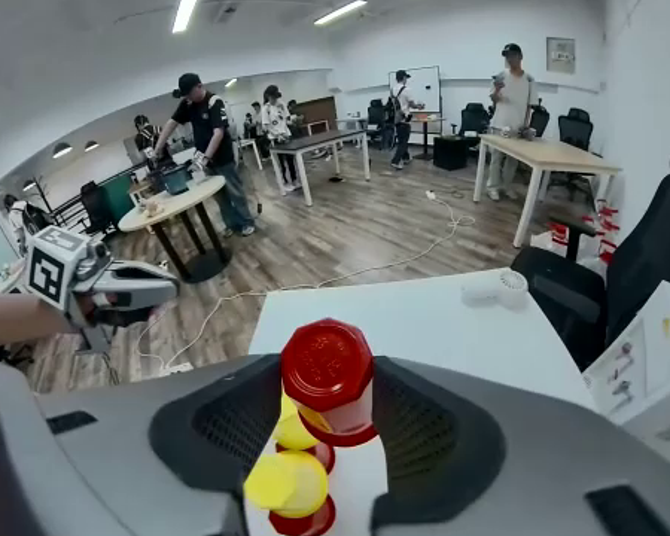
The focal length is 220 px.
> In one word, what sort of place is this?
Office
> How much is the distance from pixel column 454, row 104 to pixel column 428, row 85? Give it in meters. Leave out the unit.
0.65
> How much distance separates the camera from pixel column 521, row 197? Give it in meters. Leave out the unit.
2.27
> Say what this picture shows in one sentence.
A gripper holds a red cup-like object above red and yellow ones on a white table, in a room where several people stand at other tables.
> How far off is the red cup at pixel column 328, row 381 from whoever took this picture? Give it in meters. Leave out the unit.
0.10
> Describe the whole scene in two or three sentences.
In the foreground, a gripper with dark textured fingers holds a red cup-like object, with yellow and red ones below it on a white table. Another handheld device with a black-and-white square marker is at the left, near a person's arm. Behind, several people in caps stand around tables in a bright room with a wood-look floor, black office chairs and a whiteboard.
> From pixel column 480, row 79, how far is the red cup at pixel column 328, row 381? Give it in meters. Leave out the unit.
5.06
